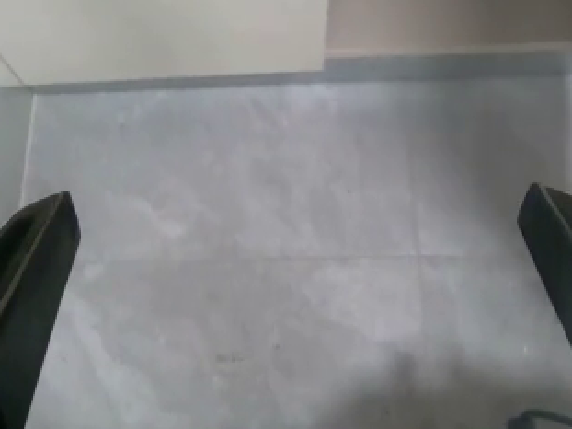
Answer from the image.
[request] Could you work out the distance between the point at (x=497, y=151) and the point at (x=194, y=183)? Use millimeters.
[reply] 421 millimeters
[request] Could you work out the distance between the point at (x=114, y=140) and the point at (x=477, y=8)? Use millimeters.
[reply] 502 millimeters
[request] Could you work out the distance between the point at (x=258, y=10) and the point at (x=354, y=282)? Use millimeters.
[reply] 356 millimeters
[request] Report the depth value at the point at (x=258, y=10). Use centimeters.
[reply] About 65 centimeters.
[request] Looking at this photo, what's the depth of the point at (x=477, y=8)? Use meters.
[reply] 0.75 meters from the camera.
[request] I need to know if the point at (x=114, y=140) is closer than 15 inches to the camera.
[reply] No
